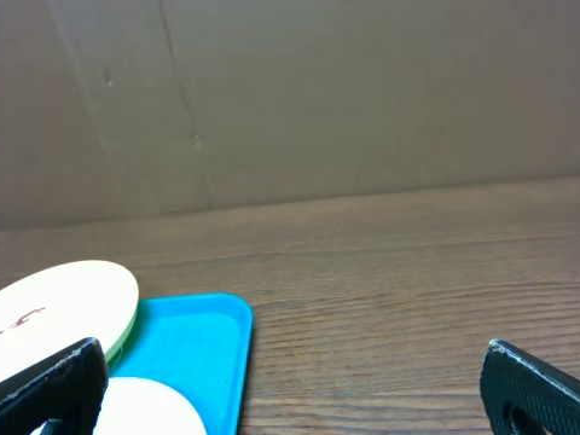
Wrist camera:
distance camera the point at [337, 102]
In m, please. 0.551
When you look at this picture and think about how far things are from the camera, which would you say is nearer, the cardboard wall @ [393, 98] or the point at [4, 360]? point at [4, 360]
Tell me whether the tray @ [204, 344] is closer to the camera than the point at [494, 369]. no
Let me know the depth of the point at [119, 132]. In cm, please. 59.3
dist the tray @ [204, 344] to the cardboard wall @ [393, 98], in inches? 15.9
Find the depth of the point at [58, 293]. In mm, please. 433
